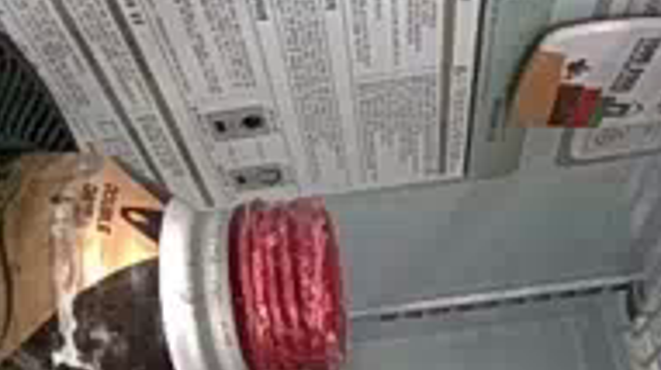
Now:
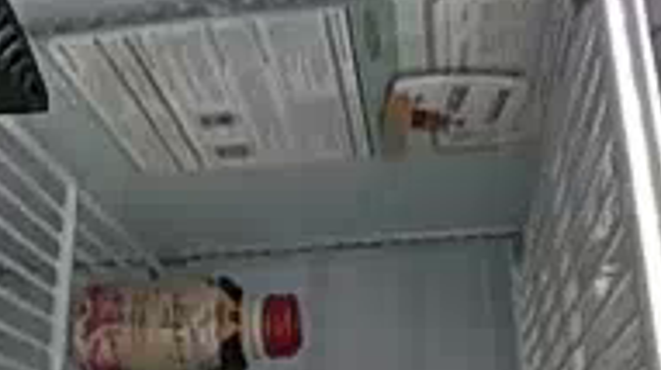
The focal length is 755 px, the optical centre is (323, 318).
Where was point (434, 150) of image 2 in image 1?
[558, 163]
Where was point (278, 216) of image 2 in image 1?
hidden
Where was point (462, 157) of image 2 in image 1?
[592, 173]
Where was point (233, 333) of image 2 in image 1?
out of view
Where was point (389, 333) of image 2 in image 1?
out of view
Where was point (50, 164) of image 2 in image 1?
out of view
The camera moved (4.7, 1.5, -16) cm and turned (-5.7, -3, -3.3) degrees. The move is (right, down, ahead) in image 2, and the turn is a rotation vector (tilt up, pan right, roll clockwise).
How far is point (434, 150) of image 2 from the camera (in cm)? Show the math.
Match in image 1: (558, 163)
Lens distortion: small
With the camera's turn undone = (558, 163) rotated by (5.7, 3, 3.3) degrees = (620, 95)
Parallax in x = 620 - 434 = 186 px
Pixels from centre = 620 - 323 = 297 px
Depth = (focal length * move right - pixels from centre * move ahead) / parallax = (755 * 4.7 - 297 * (-16)) / 186 = (3548.5 - (-4752)) / 186 = 8300.5 / 186 = 44.6 cm
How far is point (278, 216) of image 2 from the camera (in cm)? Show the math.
Match in image 1: hidden, so can't triangulate
Depth by eye ~ 52.6 cm
